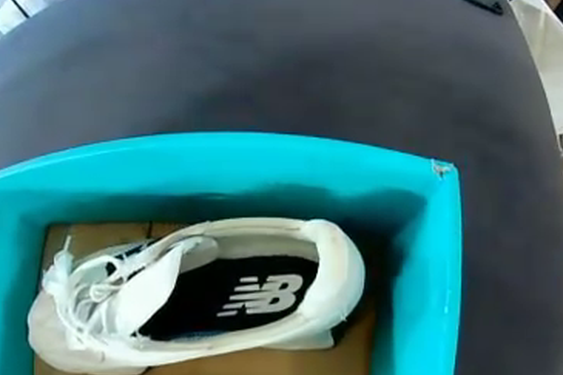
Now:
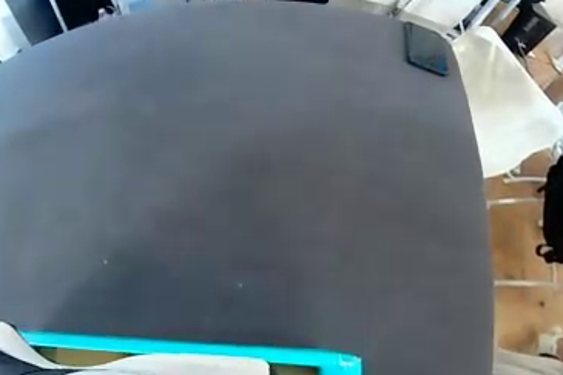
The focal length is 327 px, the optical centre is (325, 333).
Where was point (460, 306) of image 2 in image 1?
[538, 216]
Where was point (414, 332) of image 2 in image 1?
[491, 233]
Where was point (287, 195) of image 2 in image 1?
[349, 83]
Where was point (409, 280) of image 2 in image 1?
[484, 178]
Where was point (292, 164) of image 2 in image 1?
[353, 59]
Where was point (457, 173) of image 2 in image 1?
[522, 93]
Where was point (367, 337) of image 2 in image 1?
hidden
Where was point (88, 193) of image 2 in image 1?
[130, 87]
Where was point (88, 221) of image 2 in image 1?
[127, 109]
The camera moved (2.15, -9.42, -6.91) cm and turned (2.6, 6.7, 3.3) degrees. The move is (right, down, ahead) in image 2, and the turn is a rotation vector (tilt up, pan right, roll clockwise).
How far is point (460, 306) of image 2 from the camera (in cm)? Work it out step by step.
Same point in image 1: (538, 216)
Lens distortion: too large to triangulate
Depth: about 39.2 cm
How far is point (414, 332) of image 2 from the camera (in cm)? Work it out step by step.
Same point in image 1: (491, 233)
Lens distortion: too large to triangulate
Depth: about 37.8 cm
